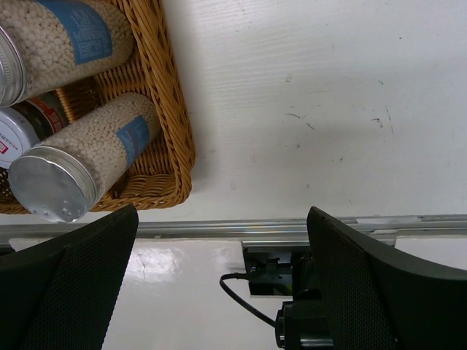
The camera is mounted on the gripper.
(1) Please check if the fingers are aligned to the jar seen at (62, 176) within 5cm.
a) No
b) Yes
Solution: a
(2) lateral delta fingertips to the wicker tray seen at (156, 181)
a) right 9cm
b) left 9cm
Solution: b
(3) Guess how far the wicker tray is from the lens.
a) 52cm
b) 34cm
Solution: b
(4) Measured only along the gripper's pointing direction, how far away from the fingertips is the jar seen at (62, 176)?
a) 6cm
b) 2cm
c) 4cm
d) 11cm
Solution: c
